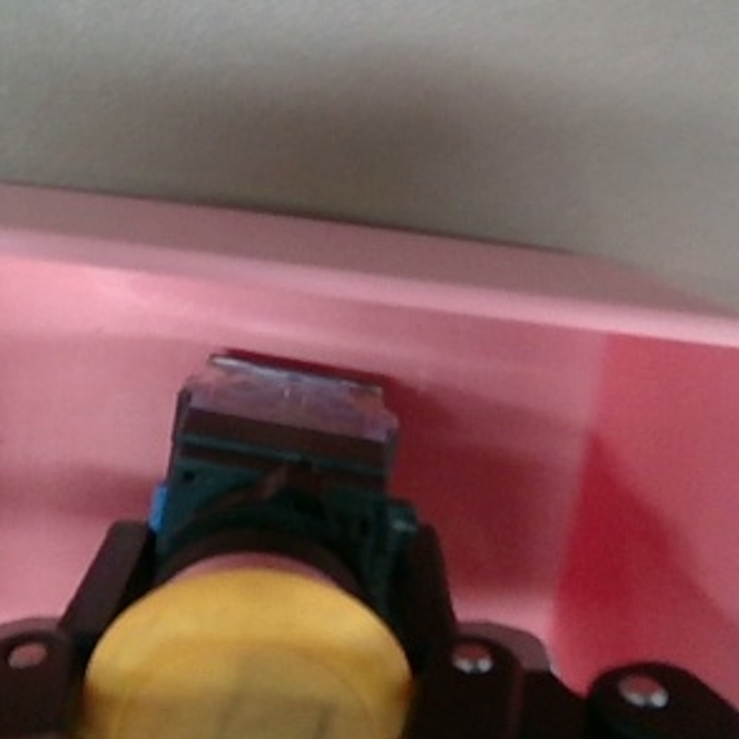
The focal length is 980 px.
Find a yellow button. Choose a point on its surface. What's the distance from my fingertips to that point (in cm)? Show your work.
Where the fingertips would meet: pixel (279, 584), depth ≈ 16.4 cm
Yellow button: pixel (245, 689), depth ≈ 11.2 cm
Forward = object depth − fingertip depth = 11.2 − 16.4 = -5.2 cm
Right of the fingertips ≈ -0.1 cm
Down from the fingertips ≈ -0.7 cm
Distance = √(forward² + right² + down²) = √((-5.2)² + (-0.1)² + (-0.7)²) = 5.2 cm
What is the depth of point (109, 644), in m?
0.112
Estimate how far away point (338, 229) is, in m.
0.174
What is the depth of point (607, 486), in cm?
18.3
